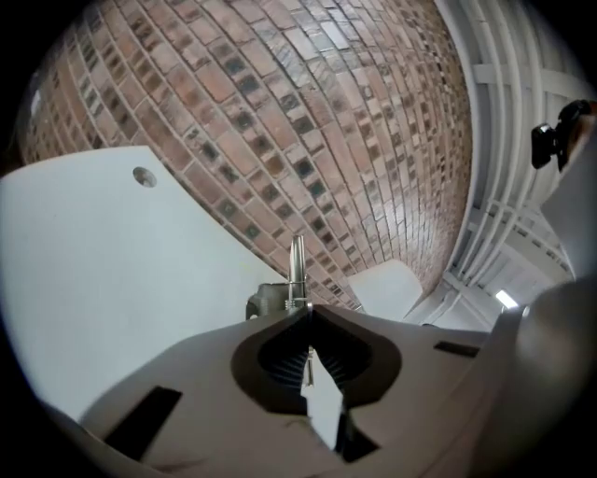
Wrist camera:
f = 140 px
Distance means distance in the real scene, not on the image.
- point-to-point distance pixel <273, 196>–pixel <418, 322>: 340.4cm
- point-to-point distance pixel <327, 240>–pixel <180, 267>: 45.1cm
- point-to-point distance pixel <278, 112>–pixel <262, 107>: 3.9cm
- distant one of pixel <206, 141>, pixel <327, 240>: pixel <327, 240>
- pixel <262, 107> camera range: 25.5cm
